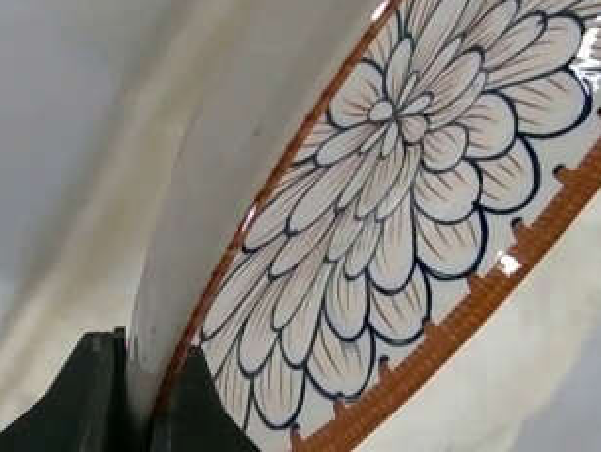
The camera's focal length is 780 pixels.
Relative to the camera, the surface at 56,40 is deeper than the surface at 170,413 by 19 centimetres.
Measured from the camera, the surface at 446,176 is 23 centimetres away.
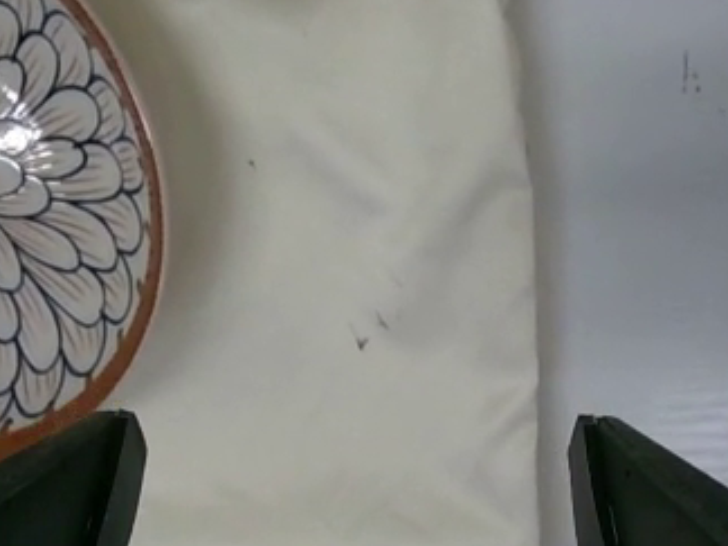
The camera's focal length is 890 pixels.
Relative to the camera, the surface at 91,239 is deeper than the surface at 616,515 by 20 centimetres.
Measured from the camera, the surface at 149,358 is 34 centimetres away.
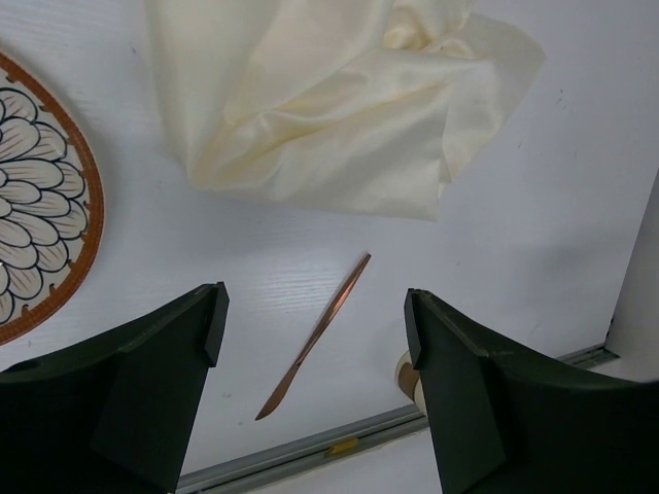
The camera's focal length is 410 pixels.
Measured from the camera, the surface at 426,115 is 33 centimetres away.
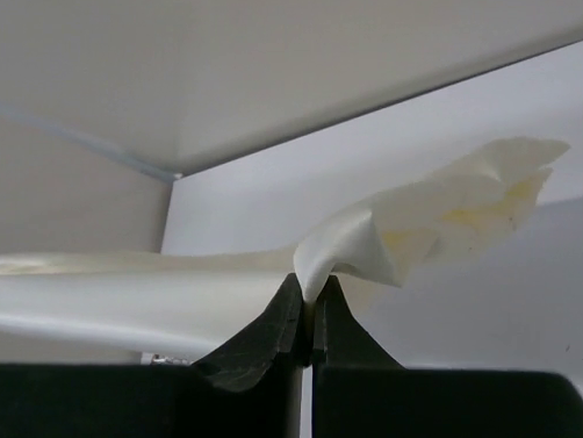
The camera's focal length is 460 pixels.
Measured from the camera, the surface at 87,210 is 89 centimetres away.
